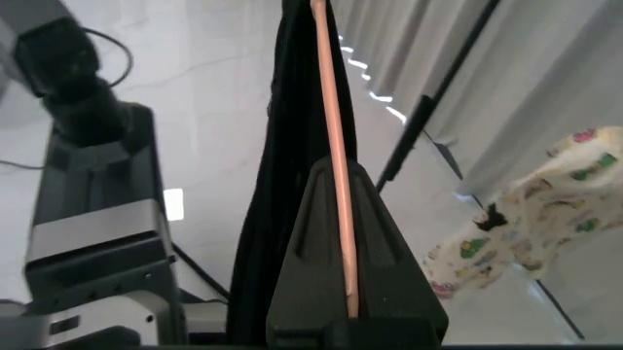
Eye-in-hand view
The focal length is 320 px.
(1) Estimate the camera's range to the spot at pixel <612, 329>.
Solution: The spot at pixel <612, 329> lies at roughly 42.3 in from the camera.
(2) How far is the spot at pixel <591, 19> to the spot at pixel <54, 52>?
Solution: The distance of the spot at pixel <591, 19> from the spot at pixel <54, 52> is about 54.7 in.
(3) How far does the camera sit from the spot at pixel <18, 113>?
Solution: The spot at pixel <18, 113> has a depth from the camera of 54.1 in.
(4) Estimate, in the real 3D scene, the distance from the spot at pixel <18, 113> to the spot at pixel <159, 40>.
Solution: Measured point to point, the spot at pixel <18, 113> and the spot at pixel <159, 40> are 36.3 in apart.
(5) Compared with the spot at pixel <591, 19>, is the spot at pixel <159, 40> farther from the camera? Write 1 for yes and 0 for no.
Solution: 1
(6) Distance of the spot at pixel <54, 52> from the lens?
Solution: The spot at pixel <54, 52> lies at roughly 13.9 in from the camera.
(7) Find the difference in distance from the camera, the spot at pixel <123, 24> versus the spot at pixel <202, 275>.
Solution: The depth of the spot at pixel <123, 24> exceeds that of the spot at pixel <202, 275> by 36.7 in.
